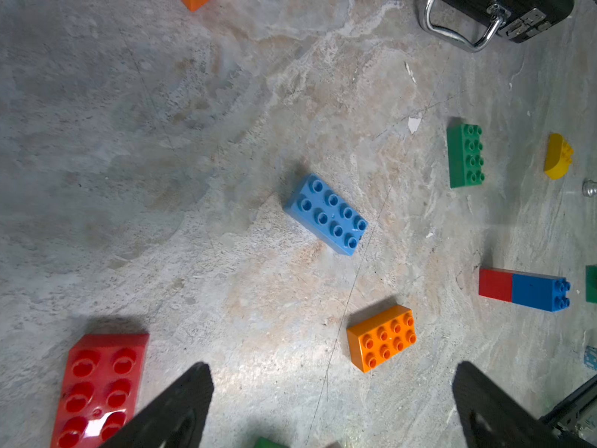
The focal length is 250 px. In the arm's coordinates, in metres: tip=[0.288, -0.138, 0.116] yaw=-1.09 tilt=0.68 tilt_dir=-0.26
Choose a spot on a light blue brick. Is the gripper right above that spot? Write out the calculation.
Light blue brick: at (325, 215)
Where the gripper would land: (264, 301)
Error right in the image ≈ 0.042 m
Error up in the image ≈ 0.061 m
Image right, in the arm's axes = (cos(yaw), sin(yaw)) = (cos(-1.09), sin(-1.09)) = (0.462, -0.887)
Image up, in the arm's axes = (-sin(yaw), cos(yaw)) = (0.887, 0.462)
Move = error right × image right + error up × image up = 0.042 × (0.462, -0.887) + 0.061 × (0.887, 0.462) = (0.074, -0.009) m
New position = tip + move = (0.288, -0.138) + (0.074, -0.009) = (0.362, -0.147) m
Distance to move = √(0.074² + (-0.009)²) = 0.075 m
Lined up (within 0.02 m)? 0.075 ≥ 0.02, so no
